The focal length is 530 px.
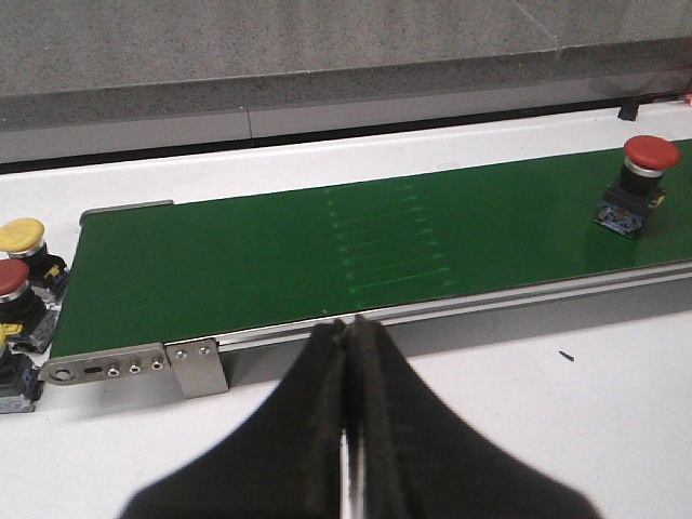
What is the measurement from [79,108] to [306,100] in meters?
0.247

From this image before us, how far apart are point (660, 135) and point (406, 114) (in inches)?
12.60

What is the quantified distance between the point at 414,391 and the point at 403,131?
24.75 inches

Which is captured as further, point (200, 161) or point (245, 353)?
point (200, 161)

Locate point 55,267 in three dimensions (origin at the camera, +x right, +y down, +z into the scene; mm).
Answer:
(-255, 26, 470)

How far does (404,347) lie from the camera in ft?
1.488

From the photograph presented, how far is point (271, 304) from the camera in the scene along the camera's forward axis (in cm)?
39.5

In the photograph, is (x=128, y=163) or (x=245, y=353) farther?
(x=128, y=163)

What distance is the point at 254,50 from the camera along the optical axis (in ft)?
2.006

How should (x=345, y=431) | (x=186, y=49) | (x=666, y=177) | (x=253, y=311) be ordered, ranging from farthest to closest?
(x=186, y=49) → (x=666, y=177) → (x=253, y=311) → (x=345, y=431)

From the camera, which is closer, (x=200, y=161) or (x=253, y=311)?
(x=253, y=311)

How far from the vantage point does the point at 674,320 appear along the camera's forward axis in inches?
18.65

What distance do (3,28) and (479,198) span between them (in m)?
0.522

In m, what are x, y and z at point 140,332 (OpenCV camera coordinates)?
(-0.145, 0.067, 0.376)

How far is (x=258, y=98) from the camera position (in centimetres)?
61.4

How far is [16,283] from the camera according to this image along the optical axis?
1.326ft

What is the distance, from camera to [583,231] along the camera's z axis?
1.480 ft

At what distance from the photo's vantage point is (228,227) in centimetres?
45.7

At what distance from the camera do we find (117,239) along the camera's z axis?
446mm

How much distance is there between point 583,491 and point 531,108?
49.3 centimetres

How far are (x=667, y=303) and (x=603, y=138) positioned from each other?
0.857ft

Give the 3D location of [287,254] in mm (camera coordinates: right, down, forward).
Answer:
(-49, 14, 433)

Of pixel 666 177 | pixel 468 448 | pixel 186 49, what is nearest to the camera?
pixel 468 448
